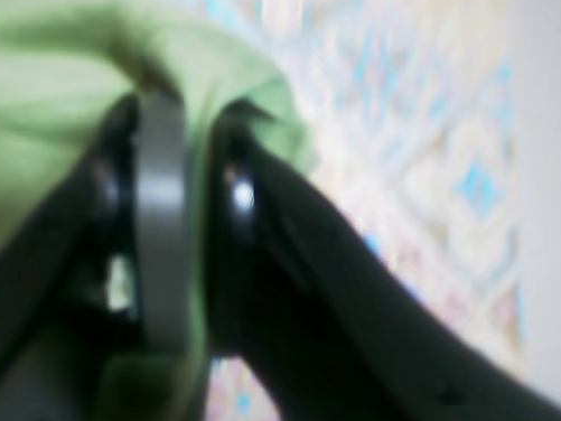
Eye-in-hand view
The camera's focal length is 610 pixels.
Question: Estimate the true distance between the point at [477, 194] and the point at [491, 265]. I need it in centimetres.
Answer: 4.1 cm

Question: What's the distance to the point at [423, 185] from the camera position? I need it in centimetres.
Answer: 36.9 cm

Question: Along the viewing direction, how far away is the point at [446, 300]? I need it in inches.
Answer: 13.9 in

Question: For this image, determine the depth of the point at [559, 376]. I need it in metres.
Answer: 0.351 m

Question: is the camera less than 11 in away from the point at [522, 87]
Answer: no

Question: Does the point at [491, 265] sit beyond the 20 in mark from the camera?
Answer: no

